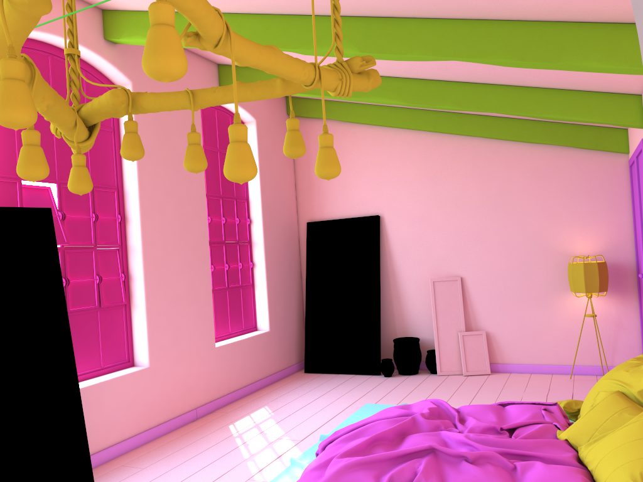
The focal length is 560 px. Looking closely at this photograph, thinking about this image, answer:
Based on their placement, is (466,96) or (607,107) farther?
(466,96)

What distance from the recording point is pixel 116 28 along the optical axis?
5148 mm

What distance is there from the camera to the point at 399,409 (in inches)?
176

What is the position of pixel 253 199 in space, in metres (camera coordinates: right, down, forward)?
(-0.93, -0.65, 7.65)

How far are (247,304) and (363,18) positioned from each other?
4.41 metres

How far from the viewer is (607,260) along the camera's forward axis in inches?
266

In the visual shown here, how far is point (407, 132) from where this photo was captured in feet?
25.5

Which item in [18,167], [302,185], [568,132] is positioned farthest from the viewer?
[302,185]

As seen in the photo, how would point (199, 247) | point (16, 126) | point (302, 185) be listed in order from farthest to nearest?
point (302, 185), point (199, 247), point (16, 126)

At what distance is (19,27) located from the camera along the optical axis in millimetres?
1509

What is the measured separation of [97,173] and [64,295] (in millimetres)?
1529

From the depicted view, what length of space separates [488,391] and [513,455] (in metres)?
3.03

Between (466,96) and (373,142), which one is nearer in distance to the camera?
(466,96)

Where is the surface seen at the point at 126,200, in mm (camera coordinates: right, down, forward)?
(-1951, -470, 5572)

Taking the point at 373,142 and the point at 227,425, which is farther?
the point at 373,142

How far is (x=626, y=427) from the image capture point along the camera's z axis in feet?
10.5

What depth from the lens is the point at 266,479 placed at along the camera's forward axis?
4286 millimetres

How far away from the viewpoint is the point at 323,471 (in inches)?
144

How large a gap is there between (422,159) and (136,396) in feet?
15.6

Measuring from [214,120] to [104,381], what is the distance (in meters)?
3.58

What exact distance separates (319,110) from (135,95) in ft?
19.5

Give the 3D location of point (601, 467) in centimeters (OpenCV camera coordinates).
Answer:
(155, 122, 308)

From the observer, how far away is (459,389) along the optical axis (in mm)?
6581
